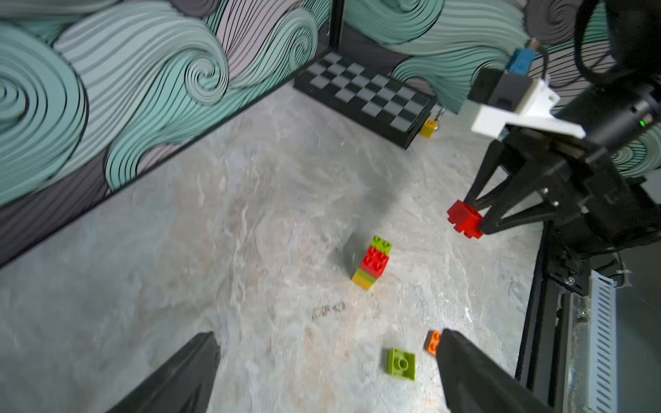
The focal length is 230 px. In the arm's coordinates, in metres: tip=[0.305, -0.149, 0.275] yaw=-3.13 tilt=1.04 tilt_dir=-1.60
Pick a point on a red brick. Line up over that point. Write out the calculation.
Red brick: at (461, 214)
Where the gripper would land: (313, 360)
Error right in the picture ≈ 0.170 m
Error up in the picture ≈ 0.136 m
Picture right, in the arm's axes = (cos(yaw), sin(yaw)) = (cos(-3.13), sin(-3.13)) = (-1.000, -0.012)
Picture up, in the arm's axes = (-sin(yaw), cos(yaw)) = (0.012, -1.000)
Move = error right × picture right + error up × picture up = 0.170 × (-1.000, -0.012) + 0.136 × (0.012, -1.000) = (-0.168, -0.138) m
Goal = tip + move = (0.305, -0.149) + (-0.168, -0.138) = (0.137, -0.287) m
Length of the move = √((-0.168)² + (-0.138)²) = 0.217 m
Lined up already (within 0.02 m)? 0.217 ≥ 0.02, so no
